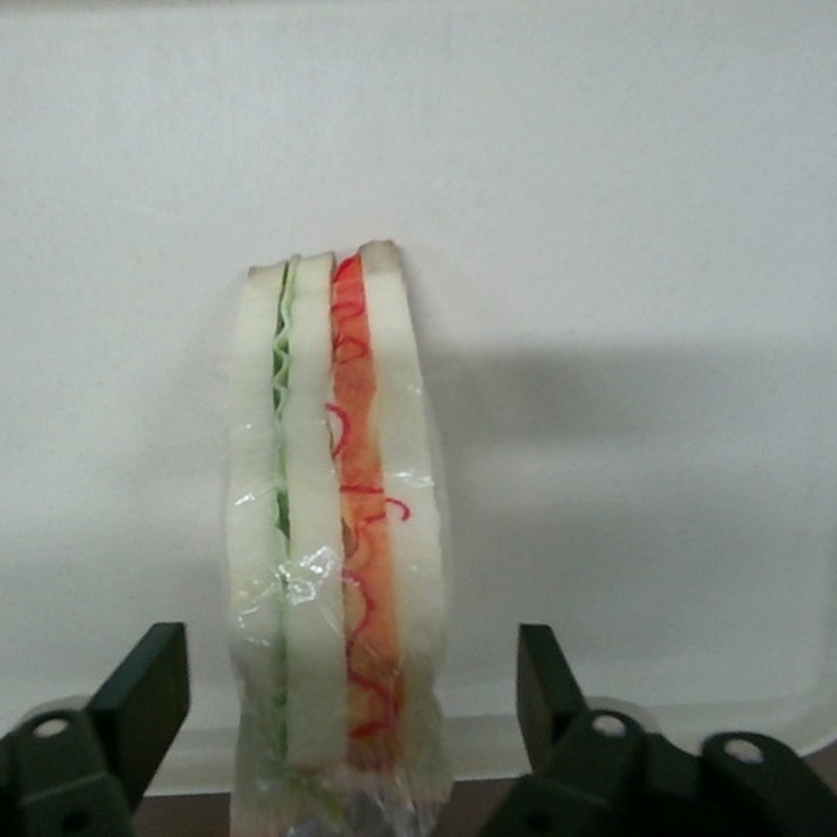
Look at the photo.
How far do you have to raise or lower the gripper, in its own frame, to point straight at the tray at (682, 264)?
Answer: 0.094 m up
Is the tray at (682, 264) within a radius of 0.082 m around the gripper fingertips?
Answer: no
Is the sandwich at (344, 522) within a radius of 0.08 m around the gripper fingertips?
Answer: yes
